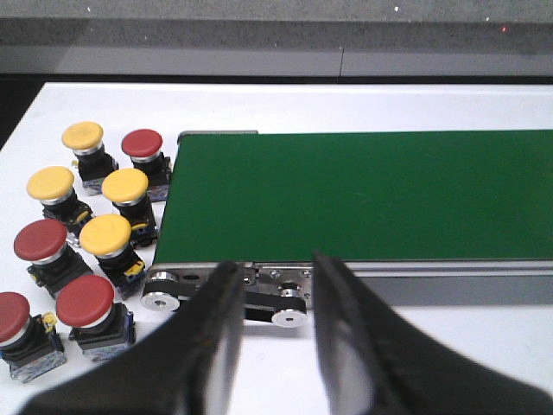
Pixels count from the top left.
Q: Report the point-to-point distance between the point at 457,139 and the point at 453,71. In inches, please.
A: Looks like 8.6in.
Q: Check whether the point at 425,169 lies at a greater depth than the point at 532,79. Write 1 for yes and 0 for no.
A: 0
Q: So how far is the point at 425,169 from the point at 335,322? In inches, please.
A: 12.6in or so.
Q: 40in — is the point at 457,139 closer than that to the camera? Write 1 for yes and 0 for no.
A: 1
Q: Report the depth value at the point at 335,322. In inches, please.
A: I'd estimate 3.7in.
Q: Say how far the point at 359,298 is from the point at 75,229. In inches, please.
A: I get 14.4in.
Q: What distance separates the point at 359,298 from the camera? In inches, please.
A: Its depth is about 3.5in.
